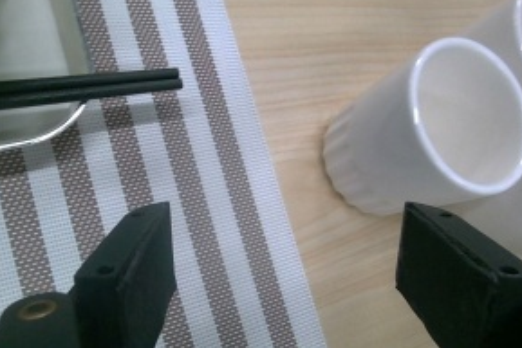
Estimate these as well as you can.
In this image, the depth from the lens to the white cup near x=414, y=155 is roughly 14.3 cm.
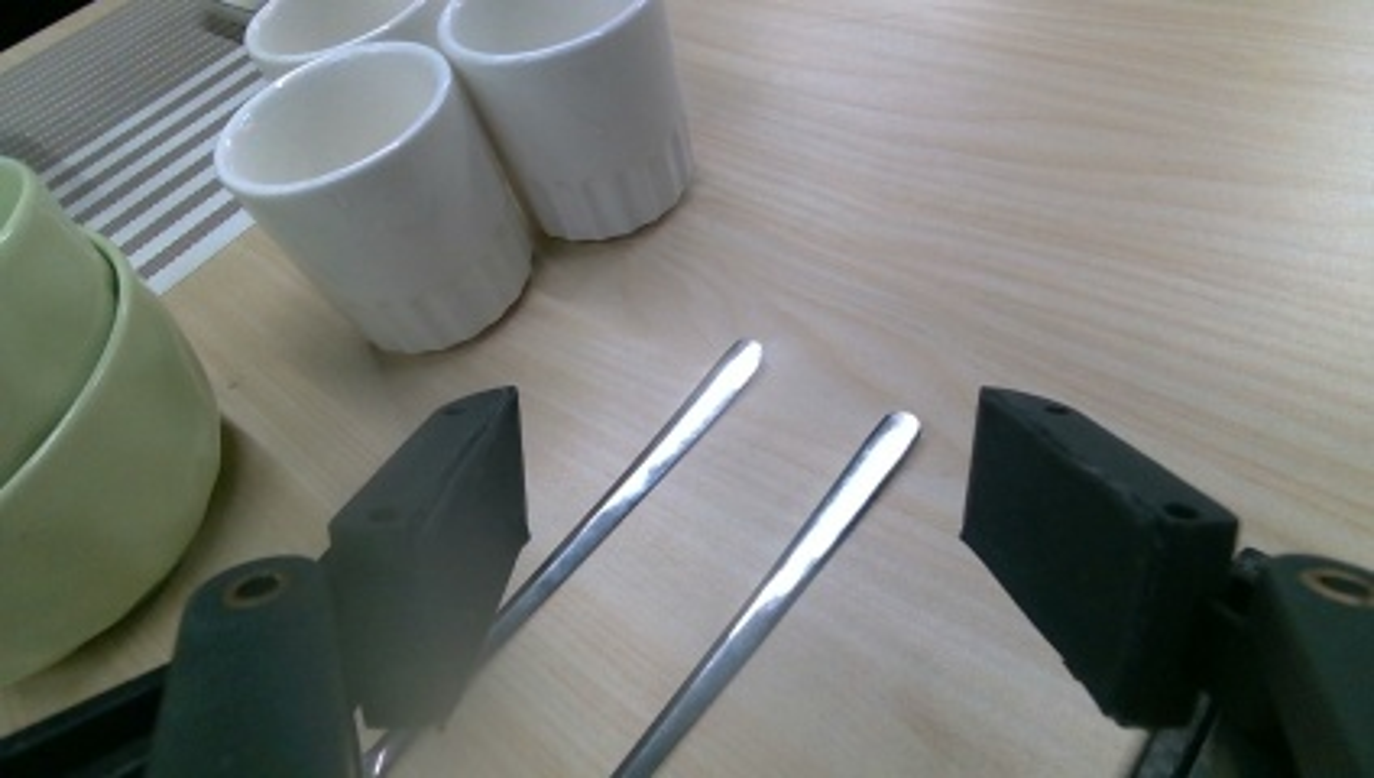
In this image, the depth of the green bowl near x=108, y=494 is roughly 14.8 cm.
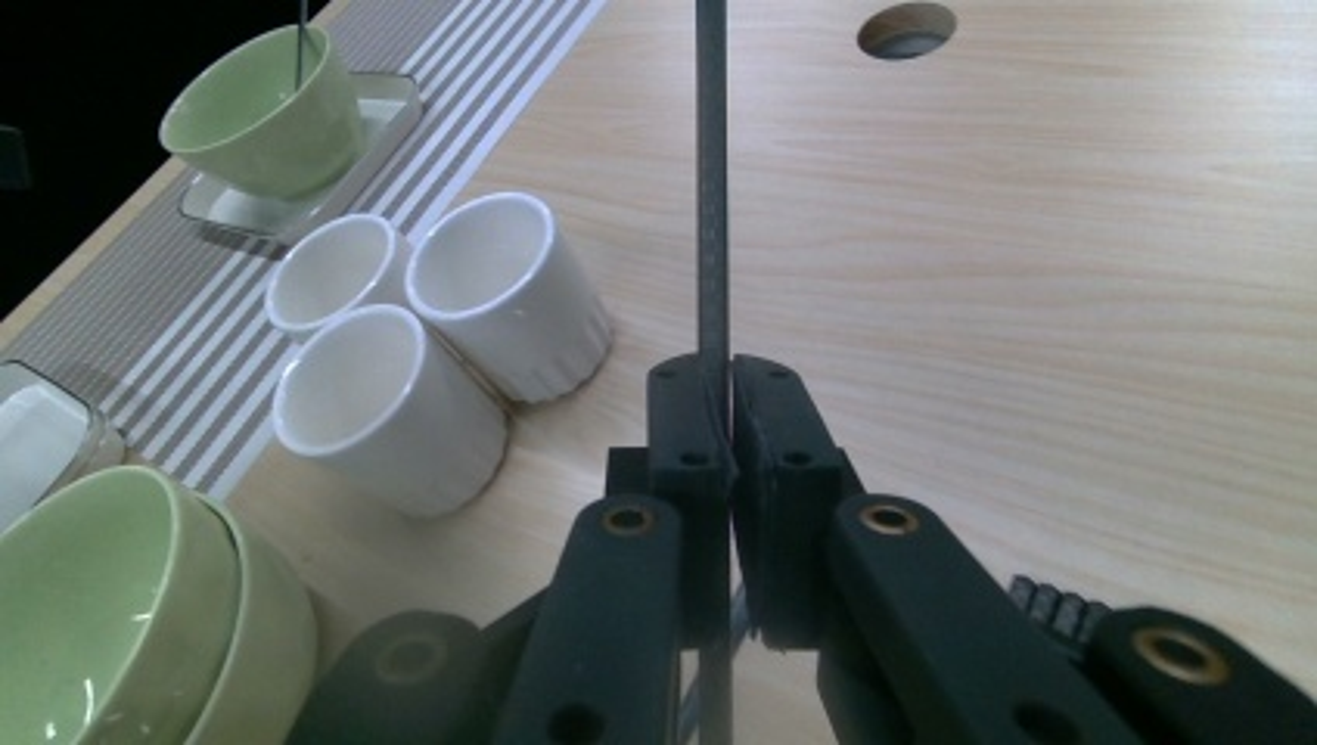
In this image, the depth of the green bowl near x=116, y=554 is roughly 24.6 cm.
